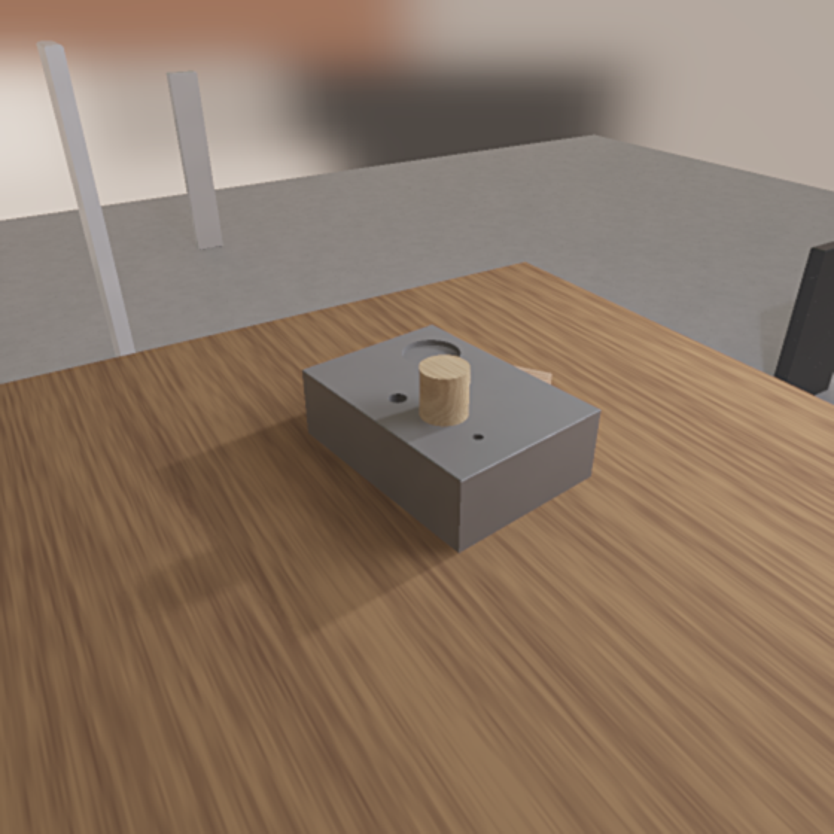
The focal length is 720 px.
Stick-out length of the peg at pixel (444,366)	4 centimeters
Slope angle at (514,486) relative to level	90°
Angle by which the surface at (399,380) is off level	0°
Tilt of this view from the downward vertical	58°
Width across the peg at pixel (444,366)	3 centimeters
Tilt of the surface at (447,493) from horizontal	90°
